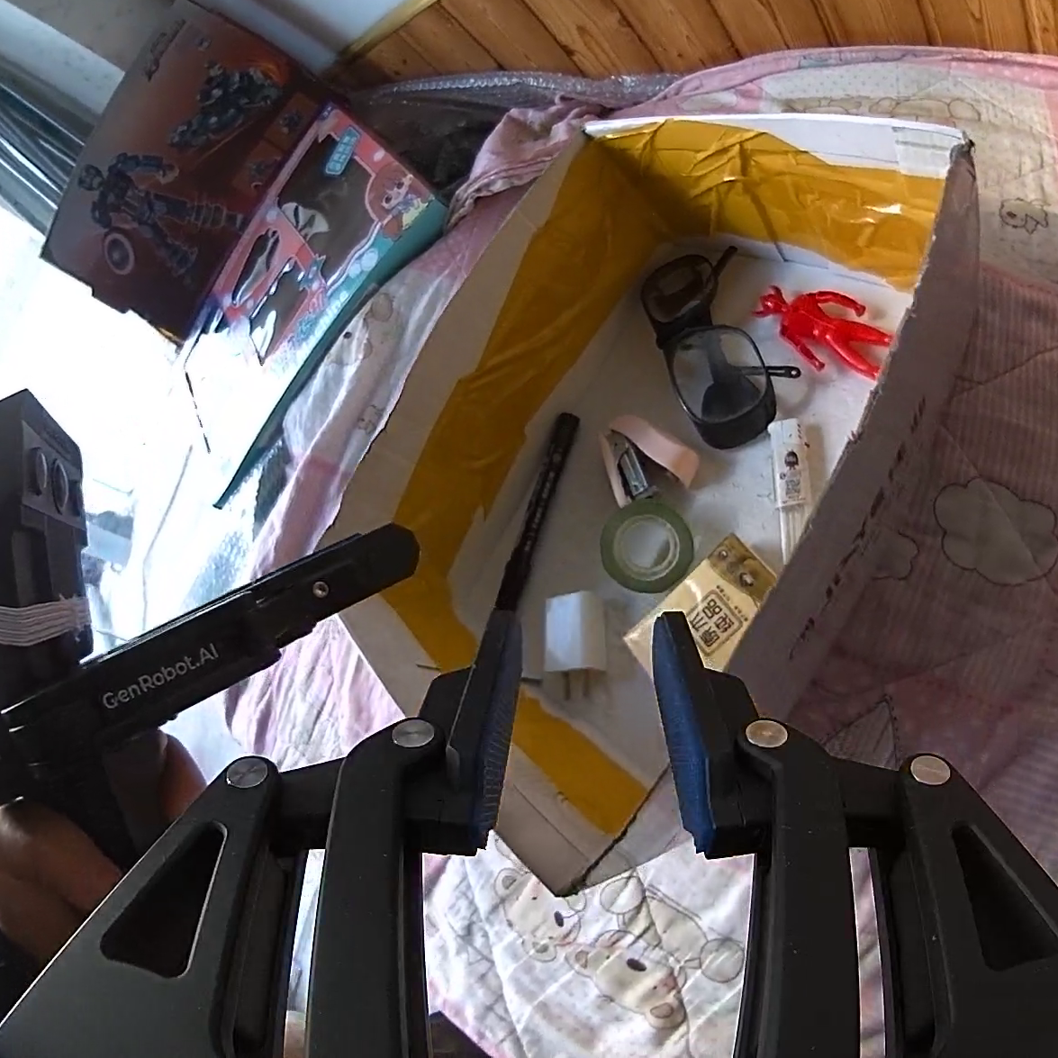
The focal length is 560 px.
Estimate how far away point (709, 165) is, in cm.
26.4
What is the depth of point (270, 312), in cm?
60.5
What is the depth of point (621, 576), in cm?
28.7
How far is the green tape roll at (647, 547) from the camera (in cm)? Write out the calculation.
Real span ≈ 4.8 cm
Opposite edges: (612, 578), (680, 516)
Span in the image = √((680 - 612)² + (578 - 516)²) = 92 px
Distance = focal length · real span / span in the image = 560 · 4.8 / 92 = 29.2 cm
